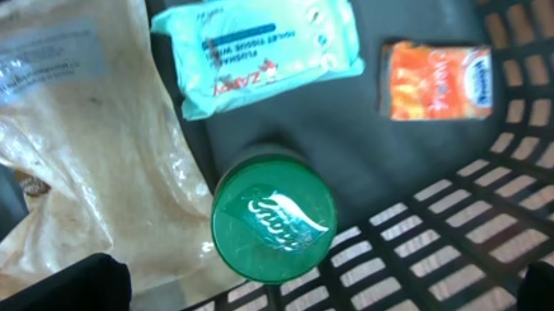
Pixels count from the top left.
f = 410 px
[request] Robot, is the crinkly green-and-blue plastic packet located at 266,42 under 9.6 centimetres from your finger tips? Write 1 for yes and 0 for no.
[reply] 0
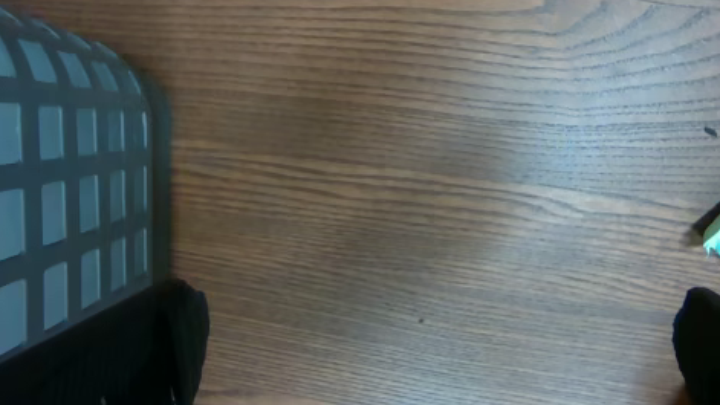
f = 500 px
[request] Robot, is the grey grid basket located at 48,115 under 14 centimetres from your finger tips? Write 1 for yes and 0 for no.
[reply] 0
